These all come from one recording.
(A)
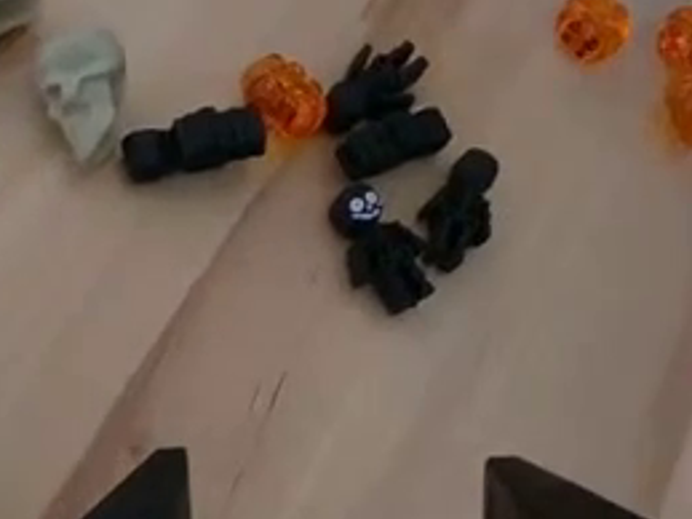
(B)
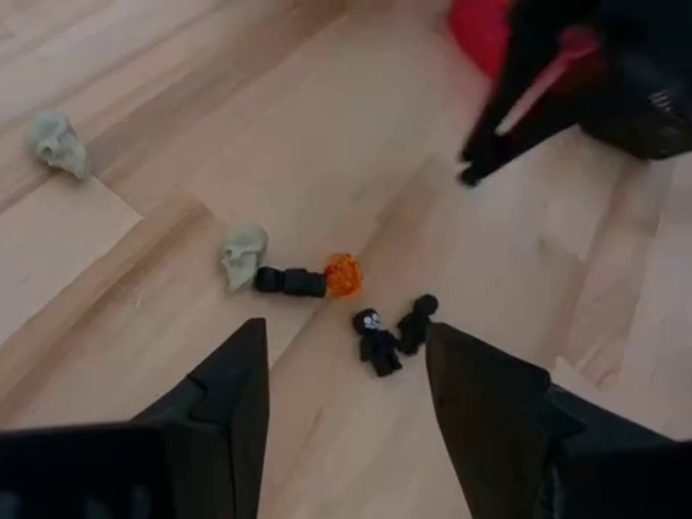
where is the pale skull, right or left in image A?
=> left
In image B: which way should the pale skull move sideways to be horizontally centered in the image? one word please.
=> right
